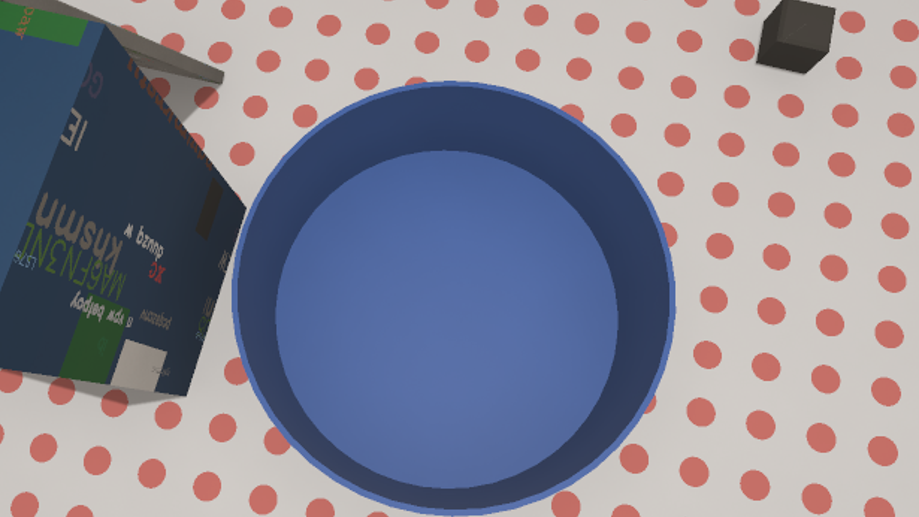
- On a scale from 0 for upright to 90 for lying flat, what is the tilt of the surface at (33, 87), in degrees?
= 90
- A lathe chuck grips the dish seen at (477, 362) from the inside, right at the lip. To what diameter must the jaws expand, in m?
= 0.141
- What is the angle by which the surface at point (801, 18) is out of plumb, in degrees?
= 90
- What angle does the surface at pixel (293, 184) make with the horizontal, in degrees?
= 88
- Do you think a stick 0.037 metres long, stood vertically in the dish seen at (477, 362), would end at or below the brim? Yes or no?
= yes
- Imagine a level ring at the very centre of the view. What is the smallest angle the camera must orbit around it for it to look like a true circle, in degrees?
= 14
